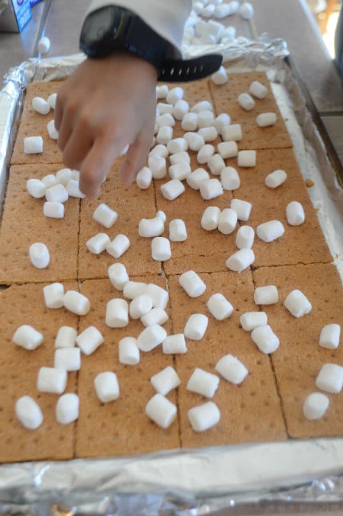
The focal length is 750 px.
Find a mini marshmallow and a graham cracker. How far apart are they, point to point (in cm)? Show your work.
Mini marshmallow: at (161, 411), depth: about 41.1 cm
Graham cracker: at (218, 342), depth: about 44.6 cm
Offset in the image plane: about 4.8 cm
Depth offset = 44.6 - 41.1 = 3.5 cm
Total distance = sqrt(offset in the image plane^2 + depth offset^2) = sqrt(4.8^2 + 3.5^2) = 5.9 cm
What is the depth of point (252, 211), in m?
0.510
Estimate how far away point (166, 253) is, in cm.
47.5
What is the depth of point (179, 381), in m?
0.427
